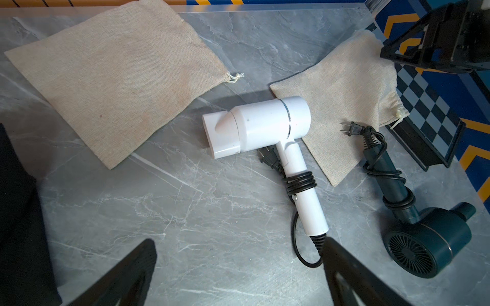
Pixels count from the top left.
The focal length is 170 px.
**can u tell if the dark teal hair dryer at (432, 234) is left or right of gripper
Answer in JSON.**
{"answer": "right"}

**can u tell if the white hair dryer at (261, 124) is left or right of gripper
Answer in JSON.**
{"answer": "right"}

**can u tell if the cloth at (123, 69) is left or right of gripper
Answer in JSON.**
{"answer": "left"}

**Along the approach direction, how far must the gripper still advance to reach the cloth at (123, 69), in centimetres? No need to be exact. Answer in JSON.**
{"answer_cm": 23}

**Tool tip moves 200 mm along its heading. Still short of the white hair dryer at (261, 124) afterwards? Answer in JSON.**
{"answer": false}

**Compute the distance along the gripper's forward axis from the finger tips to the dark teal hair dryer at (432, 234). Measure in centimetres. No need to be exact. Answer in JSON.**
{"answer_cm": 12}

